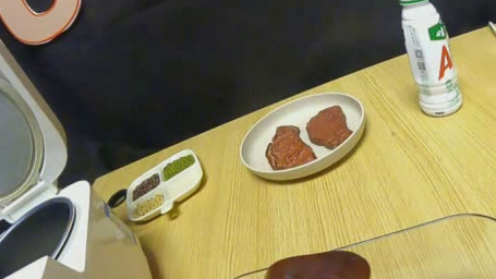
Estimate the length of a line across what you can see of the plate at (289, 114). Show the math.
Real size ≈ 20.9 cm
Edge pixels: (240, 161), (364, 114)
Apparent size = sqrt((364 - 240)^2 + (161 - 114)^2) = 133 px
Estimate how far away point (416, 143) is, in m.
0.44
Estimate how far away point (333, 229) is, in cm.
37.8
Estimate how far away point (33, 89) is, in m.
0.33
